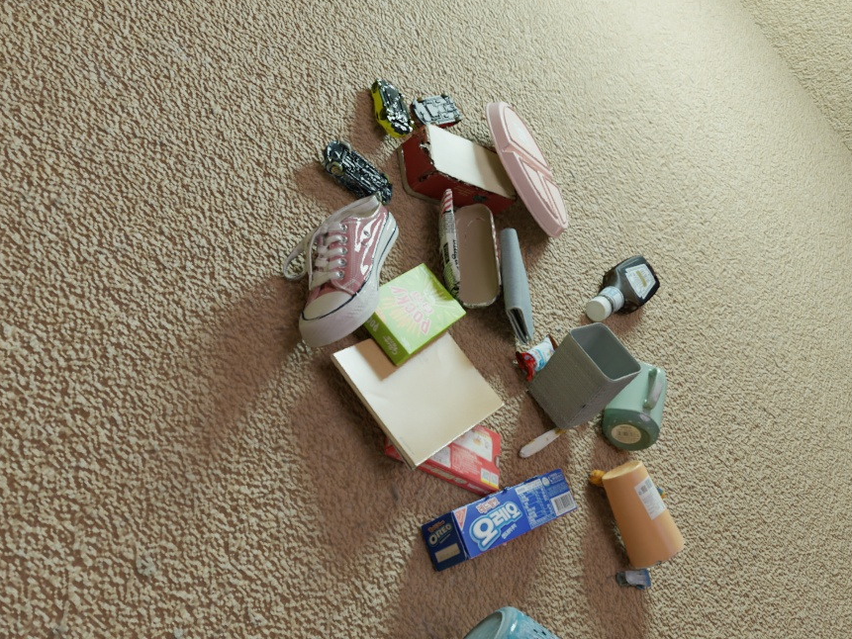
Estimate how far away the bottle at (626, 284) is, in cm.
146.4
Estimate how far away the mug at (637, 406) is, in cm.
129.1
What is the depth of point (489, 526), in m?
1.006
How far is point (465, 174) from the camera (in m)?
1.227
